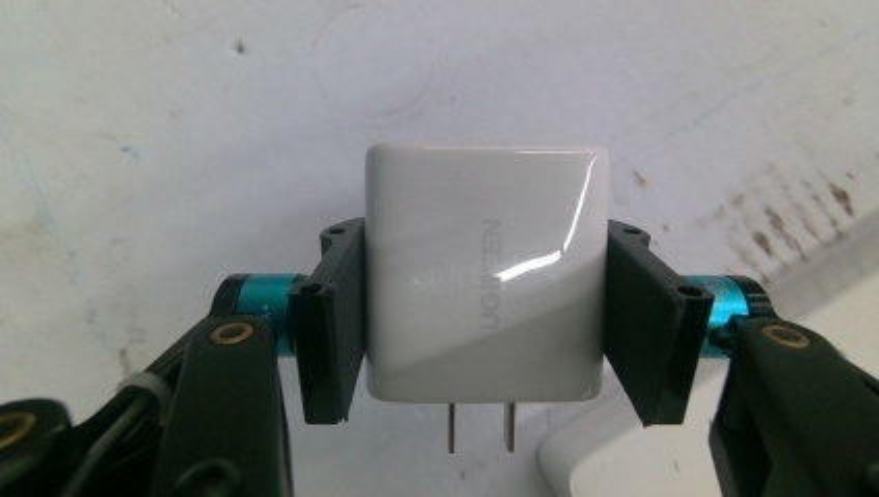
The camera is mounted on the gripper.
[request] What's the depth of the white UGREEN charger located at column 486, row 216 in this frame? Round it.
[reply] Approximately 4 in.
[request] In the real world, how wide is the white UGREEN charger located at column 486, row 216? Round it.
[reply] 2 in
